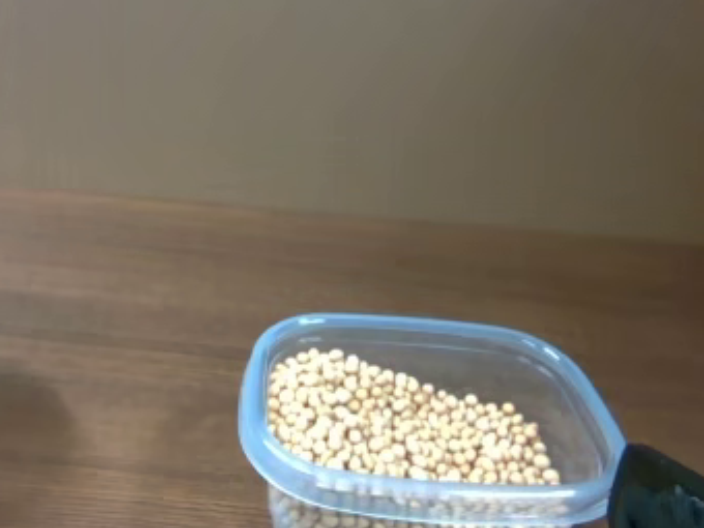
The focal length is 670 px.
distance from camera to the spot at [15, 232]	20.6 inches
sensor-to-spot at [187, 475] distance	13.2 inches
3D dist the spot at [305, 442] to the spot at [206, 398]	5.1 inches
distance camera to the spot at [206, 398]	15.2 inches
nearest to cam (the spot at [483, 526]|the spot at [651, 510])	The spot at [651, 510]
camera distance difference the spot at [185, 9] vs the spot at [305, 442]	10.3 inches
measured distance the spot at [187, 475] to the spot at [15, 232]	11.8 inches
